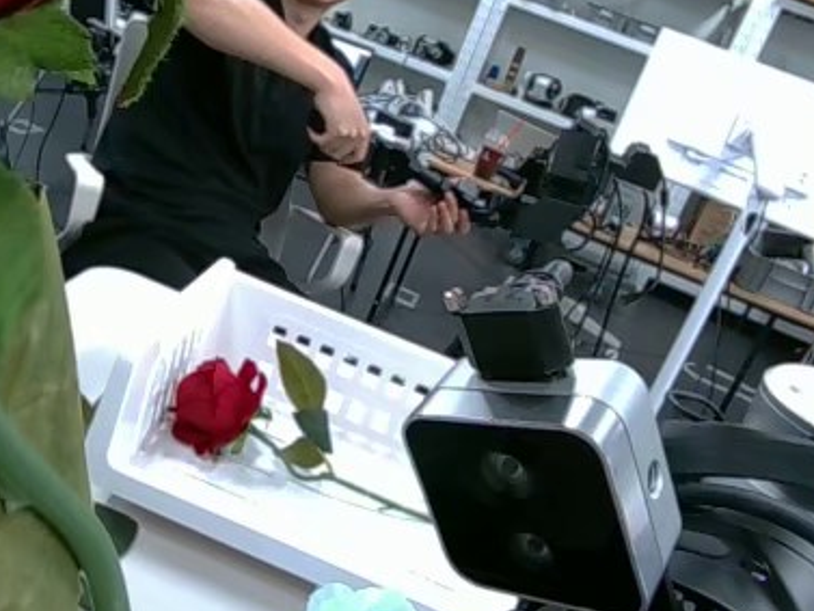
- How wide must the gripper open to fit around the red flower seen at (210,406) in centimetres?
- 8.9cm
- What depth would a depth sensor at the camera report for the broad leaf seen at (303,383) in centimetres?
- 71.0cm
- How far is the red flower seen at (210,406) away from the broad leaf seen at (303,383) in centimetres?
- 7.9cm
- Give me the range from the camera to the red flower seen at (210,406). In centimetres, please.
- 70.1cm
